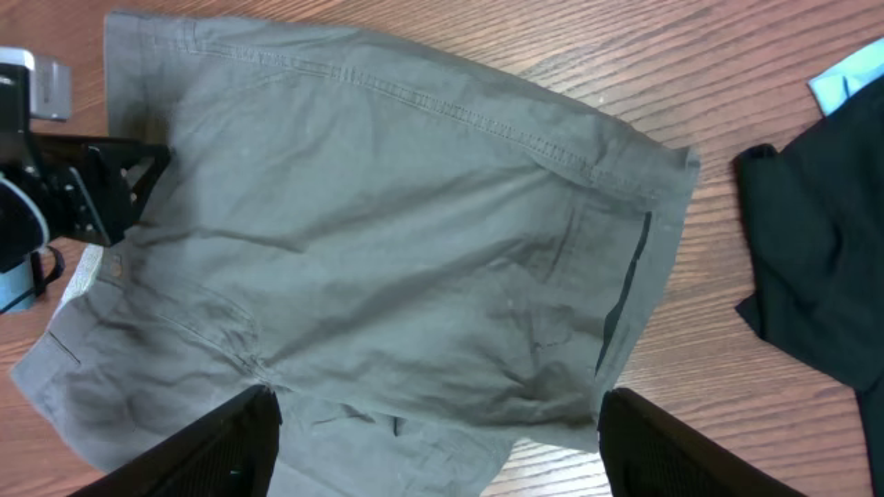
Would moving the gripper 120 millimeters in its pointing direction leave it still before the light-blue garment at 858,69?
=> Yep.
Tell me the up/down offset of the light-blue garment at 858,69 relative to the end effector's line of sight in the wrist image.
=> In the eye-in-hand camera, the up/down gap between the gripper's aim and the light-blue garment at 858,69 is 56 millimeters up.
Sideways move to line up with the light-blue garment at 858,69, please.
=> In the left-right direction, the light-blue garment at 858,69 is displaced from the claw by 270 millimeters right.
How far do I need to slide sideways to line up with the cloth at 394,257?
=> Taken left-right from the claw, the cloth at 394,257 is located 39 millimeters left.
how far forward along the gripper's pointing direction is the cloth at 394,257 relative to the finger tips
=> The forward distance from the fingertips along the approach axis to the cloth at 394,257 is 274 millimeters.
